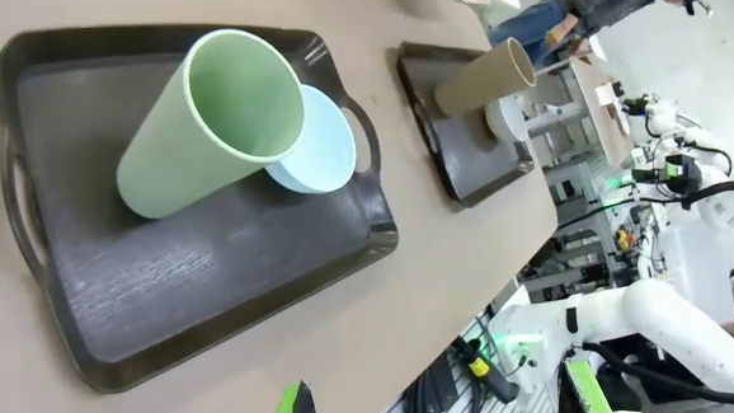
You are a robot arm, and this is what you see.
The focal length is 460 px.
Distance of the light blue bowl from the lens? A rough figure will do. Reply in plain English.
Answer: The camera depth at the light blue bowl is 44 cm.
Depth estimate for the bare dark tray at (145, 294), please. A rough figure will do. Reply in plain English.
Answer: Measured from the camera, the bare dark tray at (145, 294) is 32 cm away.
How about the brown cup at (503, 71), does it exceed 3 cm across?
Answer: yes
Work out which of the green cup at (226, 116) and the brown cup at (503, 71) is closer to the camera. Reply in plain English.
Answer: When the green cup at (226, 116) and the brown cup at (503, 71) are compared by distance to the camera, the closer is the green cup.
